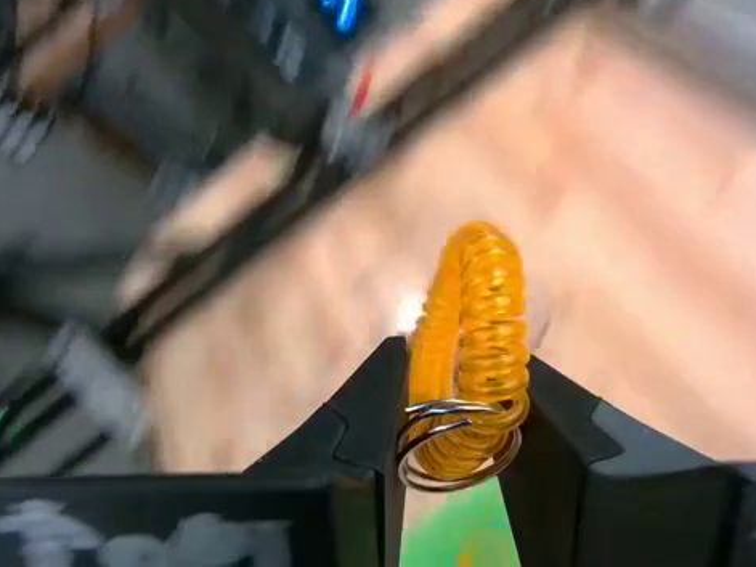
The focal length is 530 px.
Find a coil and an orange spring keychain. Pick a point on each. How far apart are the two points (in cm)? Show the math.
Coil: at (480, 294), depth ≈ 9.9 cm
Orange spring keychain: at (475, 336), depth ≈ 9.3 cm
Gap across the image ≈ 0.7 cm
Depth gap = 9.9 - 9.3 = 0.6 cm
Distance = √(gap across the image² + depth gap²) = √(0.7² + 0.6²) = 0.9 cm
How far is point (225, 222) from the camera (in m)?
0.73
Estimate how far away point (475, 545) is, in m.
0.42
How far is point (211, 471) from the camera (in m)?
0.56
